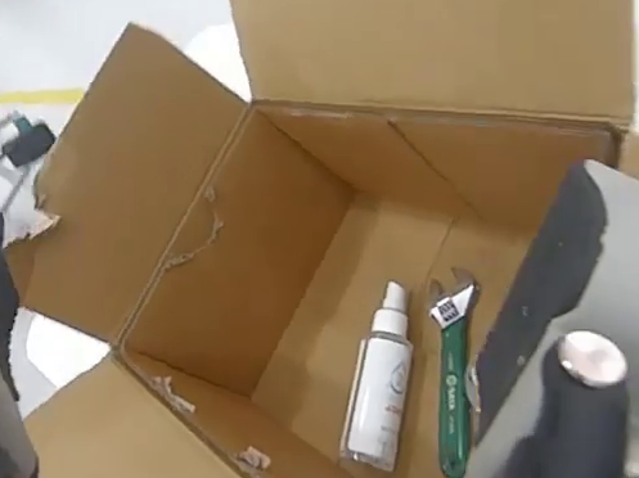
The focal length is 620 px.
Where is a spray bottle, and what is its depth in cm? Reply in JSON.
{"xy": [381, 377], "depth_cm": 45.2}
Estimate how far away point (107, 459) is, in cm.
37.9
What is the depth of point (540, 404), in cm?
7.7
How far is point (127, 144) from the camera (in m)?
0.47
